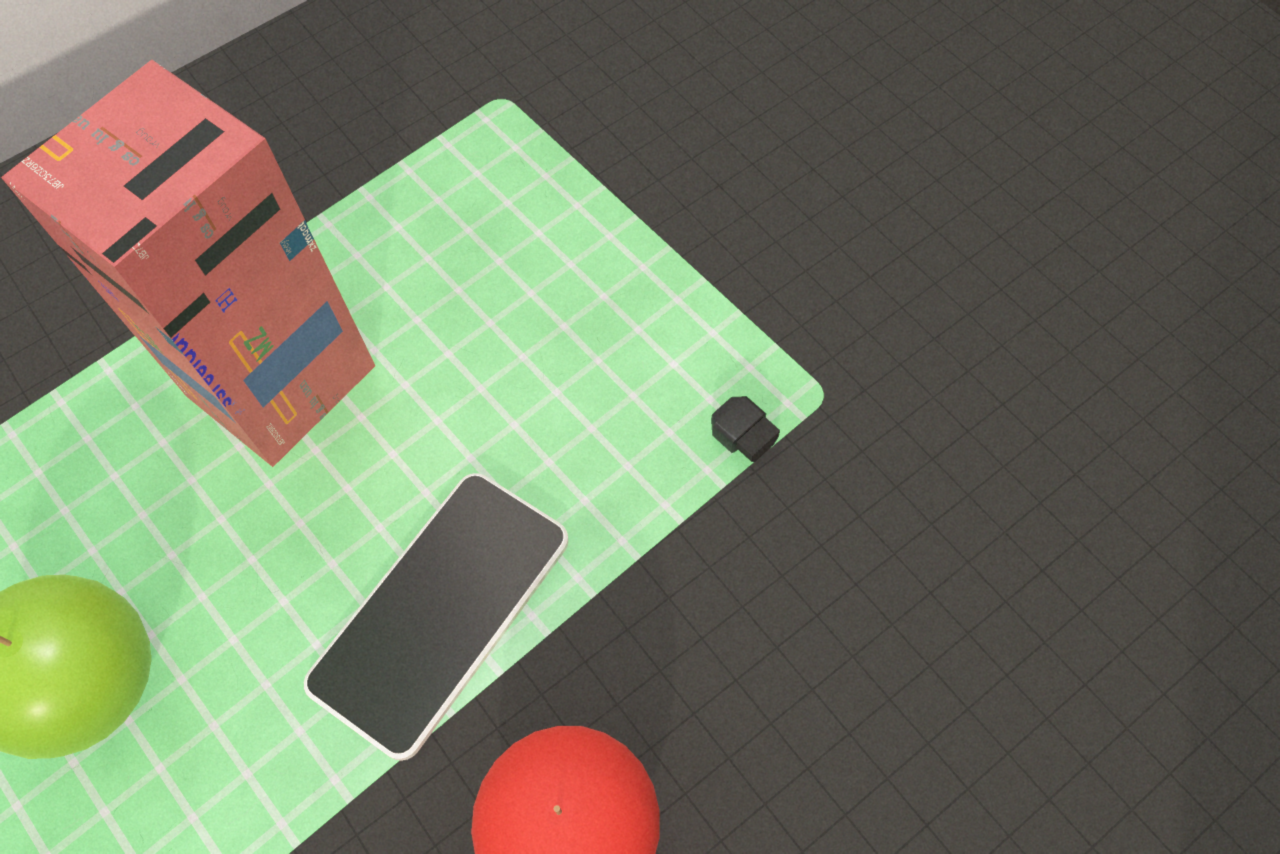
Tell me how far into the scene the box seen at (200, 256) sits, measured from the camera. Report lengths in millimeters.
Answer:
~465 mm
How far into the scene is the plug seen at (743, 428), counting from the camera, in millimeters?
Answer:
~589 mm
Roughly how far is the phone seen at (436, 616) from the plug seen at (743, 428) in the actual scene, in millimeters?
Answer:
~186 mm
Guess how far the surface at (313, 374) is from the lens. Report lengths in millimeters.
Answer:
~583 mm
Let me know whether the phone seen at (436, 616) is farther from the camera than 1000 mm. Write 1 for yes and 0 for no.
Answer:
0
